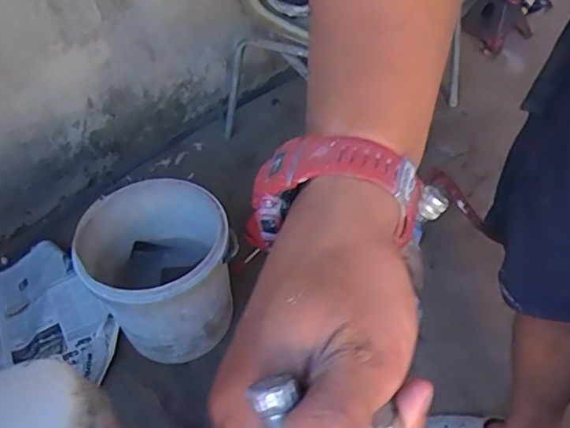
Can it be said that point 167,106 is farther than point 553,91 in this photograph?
Yes

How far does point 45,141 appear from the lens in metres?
1.233

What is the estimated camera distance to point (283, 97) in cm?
163.9

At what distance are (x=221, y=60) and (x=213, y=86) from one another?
0.249ft

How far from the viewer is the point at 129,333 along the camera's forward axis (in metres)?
1.065

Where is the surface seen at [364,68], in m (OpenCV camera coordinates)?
(0.038, -0.070, 0.265)

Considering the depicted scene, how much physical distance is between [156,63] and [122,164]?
28.7 cm

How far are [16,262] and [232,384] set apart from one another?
1.251m

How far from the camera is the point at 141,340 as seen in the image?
42.74 inches

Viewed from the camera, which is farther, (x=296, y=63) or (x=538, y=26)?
(x=538, y=26)

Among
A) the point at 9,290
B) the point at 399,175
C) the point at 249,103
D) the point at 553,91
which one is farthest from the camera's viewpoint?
the point at 249,103

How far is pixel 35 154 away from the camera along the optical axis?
1235 mm

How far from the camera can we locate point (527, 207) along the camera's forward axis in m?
0.658

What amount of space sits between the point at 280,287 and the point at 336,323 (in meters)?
0.027

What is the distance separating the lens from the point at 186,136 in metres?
1.562

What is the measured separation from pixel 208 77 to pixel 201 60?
0.215 ft

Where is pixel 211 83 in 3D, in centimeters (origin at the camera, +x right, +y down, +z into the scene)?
(-20.9, -37.0, 154.0)

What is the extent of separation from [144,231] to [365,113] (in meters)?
0.982

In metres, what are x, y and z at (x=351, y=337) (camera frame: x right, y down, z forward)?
(0.021, 0.040, 0.180)

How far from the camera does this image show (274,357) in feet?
0.599

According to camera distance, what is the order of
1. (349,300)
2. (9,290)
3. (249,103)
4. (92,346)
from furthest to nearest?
(249,103) → (9,290) → (92,346) → (349,300)

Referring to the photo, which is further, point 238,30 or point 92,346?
point 238,30

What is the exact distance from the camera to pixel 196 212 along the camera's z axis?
47.11 inches
